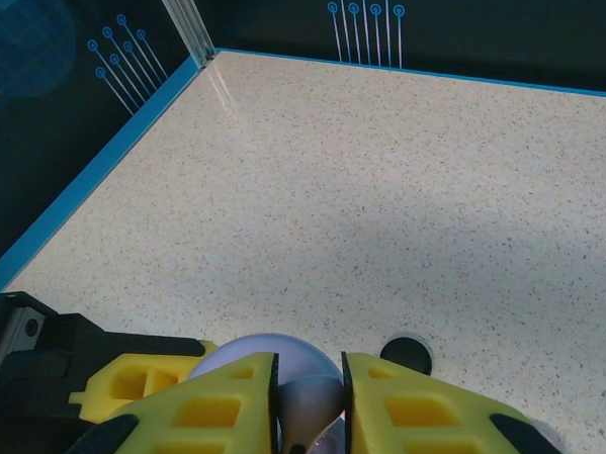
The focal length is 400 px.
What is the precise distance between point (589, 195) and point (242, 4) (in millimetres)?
633

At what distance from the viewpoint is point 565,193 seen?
1.469 ft

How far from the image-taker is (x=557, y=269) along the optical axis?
0.403m

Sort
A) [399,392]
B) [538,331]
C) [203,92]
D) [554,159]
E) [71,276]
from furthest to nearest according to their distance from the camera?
[203,92], [71,276], [554,159], [538,331], [399,392]

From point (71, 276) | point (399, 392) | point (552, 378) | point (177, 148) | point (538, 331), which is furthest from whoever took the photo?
point (177, 148)

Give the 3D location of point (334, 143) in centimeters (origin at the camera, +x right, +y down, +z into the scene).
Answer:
(4.6, -12.3, 58.0)

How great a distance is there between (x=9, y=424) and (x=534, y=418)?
37.6cm

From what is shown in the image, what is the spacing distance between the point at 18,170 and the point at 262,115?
0.394m

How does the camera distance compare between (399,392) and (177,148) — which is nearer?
(399,392)

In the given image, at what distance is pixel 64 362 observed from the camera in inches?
6.51

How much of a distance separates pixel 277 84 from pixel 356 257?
1.245ft

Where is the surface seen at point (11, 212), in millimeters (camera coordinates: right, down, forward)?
(-465, -23, 628)

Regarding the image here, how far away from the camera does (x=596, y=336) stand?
361 millimetres

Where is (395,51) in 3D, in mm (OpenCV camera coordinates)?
(149, -286, 638)

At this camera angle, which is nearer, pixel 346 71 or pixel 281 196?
pixel 281 196

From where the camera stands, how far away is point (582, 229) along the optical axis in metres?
0.420

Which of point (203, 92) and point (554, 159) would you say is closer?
point (554, 159)

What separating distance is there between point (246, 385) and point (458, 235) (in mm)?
422

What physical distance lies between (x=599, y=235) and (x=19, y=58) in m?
0.791

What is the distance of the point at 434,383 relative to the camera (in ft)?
0.240

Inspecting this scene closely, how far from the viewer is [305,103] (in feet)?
2.114

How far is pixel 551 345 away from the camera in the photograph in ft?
1.200

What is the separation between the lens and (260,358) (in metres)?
0.085
